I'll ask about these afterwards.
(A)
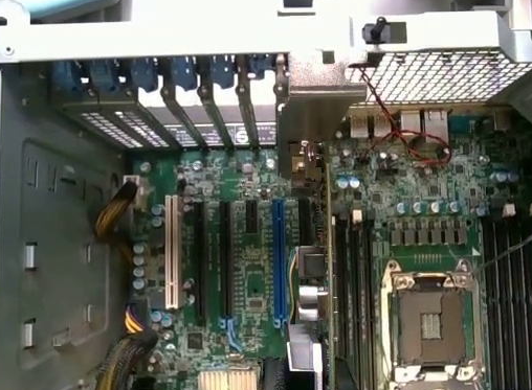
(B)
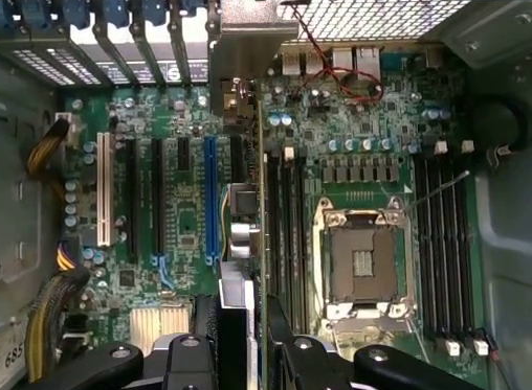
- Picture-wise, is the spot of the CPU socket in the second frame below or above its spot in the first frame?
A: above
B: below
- A: above
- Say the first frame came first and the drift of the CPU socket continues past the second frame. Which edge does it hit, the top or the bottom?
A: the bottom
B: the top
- B: the top
